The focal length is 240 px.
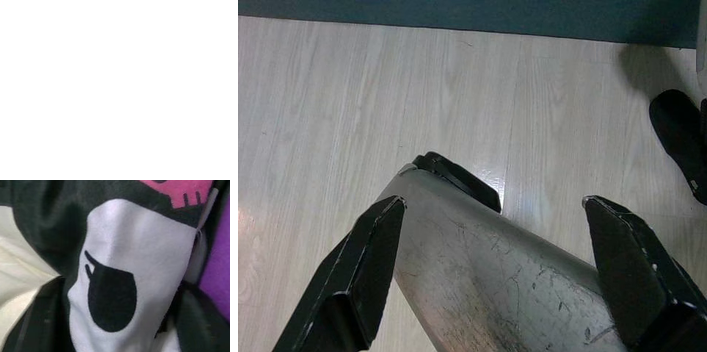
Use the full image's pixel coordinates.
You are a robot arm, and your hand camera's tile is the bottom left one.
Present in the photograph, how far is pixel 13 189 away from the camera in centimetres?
8.7

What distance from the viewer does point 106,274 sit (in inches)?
2.90

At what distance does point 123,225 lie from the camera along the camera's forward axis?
2.81 inches

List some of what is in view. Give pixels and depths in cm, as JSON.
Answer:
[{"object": "printed fabric", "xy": [132, 261], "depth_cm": 7.4}]

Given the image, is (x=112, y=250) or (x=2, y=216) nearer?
(x=112, y=250)

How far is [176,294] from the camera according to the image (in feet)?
0.307

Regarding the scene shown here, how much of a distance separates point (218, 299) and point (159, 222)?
3.9cm

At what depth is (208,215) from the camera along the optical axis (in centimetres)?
9.8

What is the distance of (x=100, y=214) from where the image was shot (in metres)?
0.073

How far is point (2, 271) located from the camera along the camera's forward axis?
110 mm

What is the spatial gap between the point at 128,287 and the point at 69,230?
29 millimetres

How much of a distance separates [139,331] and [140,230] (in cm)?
3.2

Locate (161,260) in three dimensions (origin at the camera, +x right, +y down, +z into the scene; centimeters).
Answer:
(1.5, -0.2, 7.7)

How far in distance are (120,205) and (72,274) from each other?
0.115 feet

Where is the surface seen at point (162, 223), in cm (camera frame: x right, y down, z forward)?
(1.5, -1.3, 7.5)

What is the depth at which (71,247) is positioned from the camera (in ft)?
0.298

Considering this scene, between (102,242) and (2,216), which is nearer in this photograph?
(102,242)
